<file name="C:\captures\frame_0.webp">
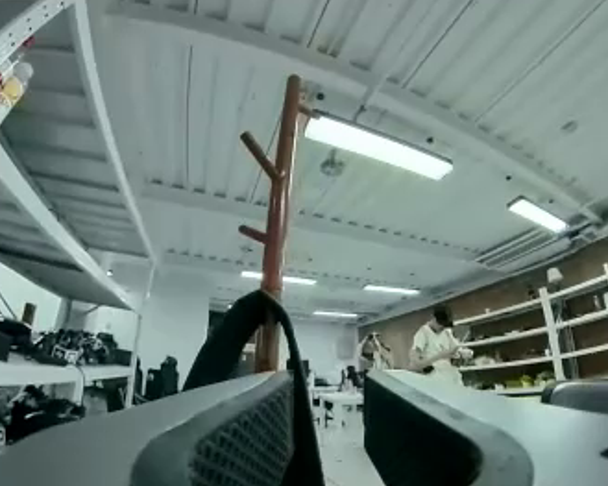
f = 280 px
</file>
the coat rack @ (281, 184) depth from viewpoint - 0.45 m.
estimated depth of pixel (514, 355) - 3.68 m.
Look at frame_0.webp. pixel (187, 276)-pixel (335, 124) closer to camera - Pixel (335, 124).
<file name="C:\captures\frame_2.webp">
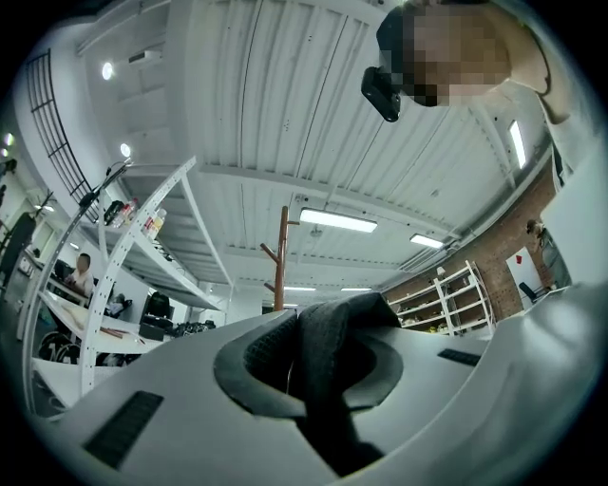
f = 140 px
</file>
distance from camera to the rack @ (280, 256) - 0.52 m.
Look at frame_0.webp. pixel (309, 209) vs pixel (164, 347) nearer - Pixel (309, 209).
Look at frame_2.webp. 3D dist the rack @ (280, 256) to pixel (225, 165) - 1.72 m.
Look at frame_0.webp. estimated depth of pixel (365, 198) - 3.02 m.
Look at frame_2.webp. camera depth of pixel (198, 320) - 1.76 m.
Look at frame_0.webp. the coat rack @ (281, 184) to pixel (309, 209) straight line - 2.84 m.
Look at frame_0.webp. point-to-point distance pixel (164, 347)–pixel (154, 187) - 3.57 m.
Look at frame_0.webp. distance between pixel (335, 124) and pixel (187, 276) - 4.91 m.
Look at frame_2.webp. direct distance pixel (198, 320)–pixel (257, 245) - 1.82 m.
